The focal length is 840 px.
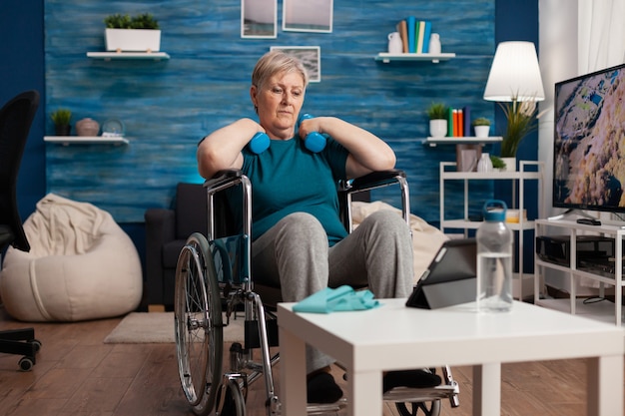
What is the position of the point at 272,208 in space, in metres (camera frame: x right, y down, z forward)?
(-0.12, 0.00, 2.51)

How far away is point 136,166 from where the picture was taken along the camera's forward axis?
210 inches

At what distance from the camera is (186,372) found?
8.67 ft

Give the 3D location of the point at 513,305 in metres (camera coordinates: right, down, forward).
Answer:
(0.41, 0.20, 1.71)

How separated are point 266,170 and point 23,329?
57.0 inches

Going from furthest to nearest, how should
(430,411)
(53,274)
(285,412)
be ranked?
(53,274) > (430,411) > (285,412)

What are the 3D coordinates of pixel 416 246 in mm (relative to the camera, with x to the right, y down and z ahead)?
(558, 208, 4496)

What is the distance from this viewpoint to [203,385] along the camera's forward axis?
2.39 meters

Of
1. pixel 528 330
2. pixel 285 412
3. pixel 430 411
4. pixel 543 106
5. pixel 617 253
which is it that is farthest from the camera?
pixel 543 106

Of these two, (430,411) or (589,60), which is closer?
(430,411)

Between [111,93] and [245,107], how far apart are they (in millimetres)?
848

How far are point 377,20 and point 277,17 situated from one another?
644mm

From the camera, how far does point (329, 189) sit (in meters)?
2.59

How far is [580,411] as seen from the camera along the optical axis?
8.38 feet

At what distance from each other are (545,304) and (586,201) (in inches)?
23.9

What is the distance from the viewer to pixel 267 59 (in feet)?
8.61

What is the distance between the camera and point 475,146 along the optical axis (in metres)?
5.13

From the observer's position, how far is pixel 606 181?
12.1 feet

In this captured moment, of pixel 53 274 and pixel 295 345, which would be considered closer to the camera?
pixel 295 345

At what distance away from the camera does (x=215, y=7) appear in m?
5.33

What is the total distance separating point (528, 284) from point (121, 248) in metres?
2.34

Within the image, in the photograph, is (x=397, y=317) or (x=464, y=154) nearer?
(x=397, y=317)

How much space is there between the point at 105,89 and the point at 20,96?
7.12ft
